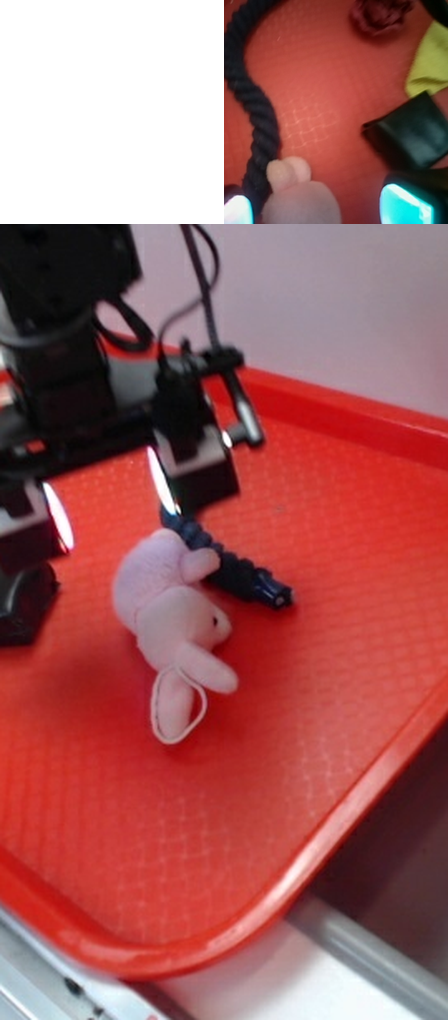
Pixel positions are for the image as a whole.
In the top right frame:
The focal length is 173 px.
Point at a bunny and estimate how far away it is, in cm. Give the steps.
Position in the image: (302, 214)
Endpoints: (266, 203), (337, 203)
Size in pixels = 337 - 266 = 71 px
True size ≈ 3.8 cm
Distance = focal length · true size / size in pixels = 173 · 3.8 / 71 = 9.3 cm
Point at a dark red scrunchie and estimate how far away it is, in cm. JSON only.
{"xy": [380, 15], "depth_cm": 11.3}
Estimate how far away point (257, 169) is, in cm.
10.0
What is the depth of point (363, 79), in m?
0.124
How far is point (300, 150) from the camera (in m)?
0.113
